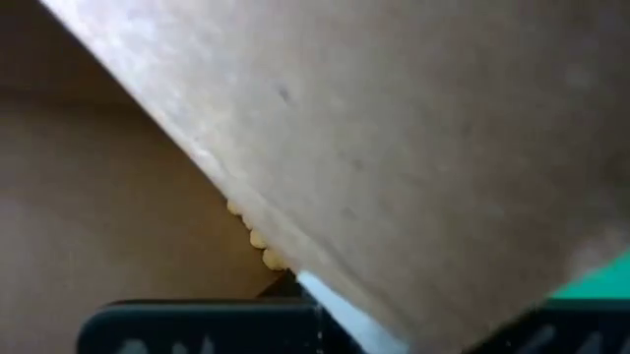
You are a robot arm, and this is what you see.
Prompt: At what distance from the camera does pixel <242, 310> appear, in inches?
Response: Approximately 1.4 inches.

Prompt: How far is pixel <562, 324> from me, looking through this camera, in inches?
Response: Close to 1.4 inches.

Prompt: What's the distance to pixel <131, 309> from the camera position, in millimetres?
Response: Around 35 millimetres.

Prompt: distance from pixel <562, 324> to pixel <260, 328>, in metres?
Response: Somewhere around 0.034 metres.

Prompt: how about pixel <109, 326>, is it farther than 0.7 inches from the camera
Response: Yep.

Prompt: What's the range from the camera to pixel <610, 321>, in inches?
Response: Depth: 1.4 inches.

